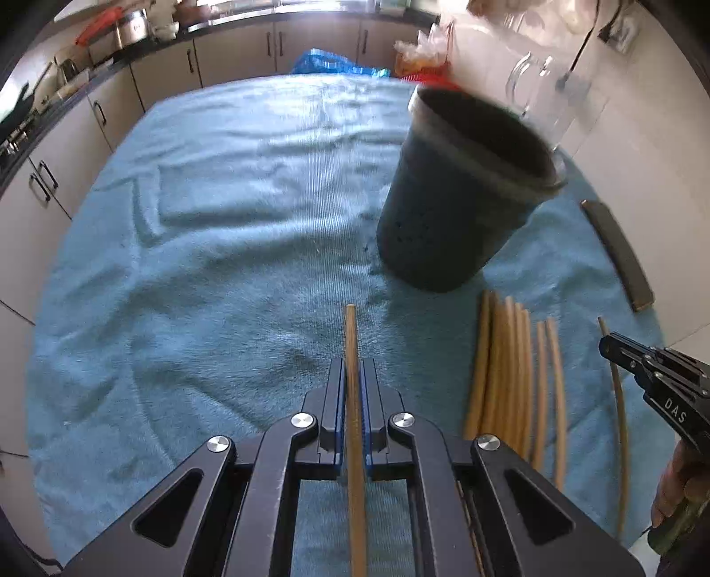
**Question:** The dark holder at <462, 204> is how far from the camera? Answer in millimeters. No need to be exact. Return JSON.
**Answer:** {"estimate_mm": 103}

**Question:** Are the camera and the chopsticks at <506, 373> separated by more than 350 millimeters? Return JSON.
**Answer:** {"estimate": false}

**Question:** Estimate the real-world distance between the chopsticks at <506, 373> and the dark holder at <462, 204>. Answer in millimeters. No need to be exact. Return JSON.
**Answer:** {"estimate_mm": 107}

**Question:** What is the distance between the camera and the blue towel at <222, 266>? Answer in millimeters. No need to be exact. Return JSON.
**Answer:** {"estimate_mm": 161}

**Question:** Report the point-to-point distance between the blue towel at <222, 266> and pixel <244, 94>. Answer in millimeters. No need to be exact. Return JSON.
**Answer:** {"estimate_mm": 297}

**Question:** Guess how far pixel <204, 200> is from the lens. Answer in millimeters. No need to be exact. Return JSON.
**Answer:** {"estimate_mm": 185}

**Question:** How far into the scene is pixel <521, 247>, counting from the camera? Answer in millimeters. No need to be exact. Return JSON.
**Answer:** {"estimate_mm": 198}

